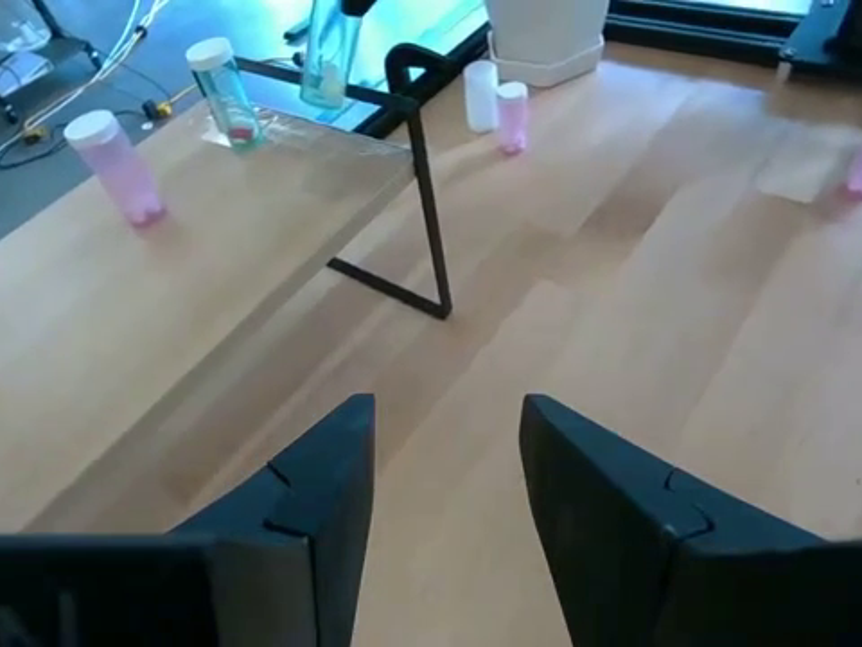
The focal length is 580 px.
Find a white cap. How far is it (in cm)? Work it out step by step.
Position in the image: (211, 53)
Endpoints: (189, 61), (230, 47)
Size in pixels = sqrt((230 - 189)**2 + (61 - 47)**2) = 43 px
Real size ~ 2.5 cm
Distance = focal length * real size / size in pixels = 580 * 2.5 / 43 = 33.7 cm
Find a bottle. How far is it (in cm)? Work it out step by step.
Position in the image: (94, 133)
Endpoints: (101, 181), (139, 153)
Size in pixels = sqrt((139 - 101)**2 + (181 - 153)**2) = 47 px
Real size ~ 2.6 cm
Distance = focal length * real size / size in pixels = 580 * 2.6 / 47 = 32.1 cm
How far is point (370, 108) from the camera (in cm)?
63.8
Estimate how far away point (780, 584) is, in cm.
4.4
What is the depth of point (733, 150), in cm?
51.4
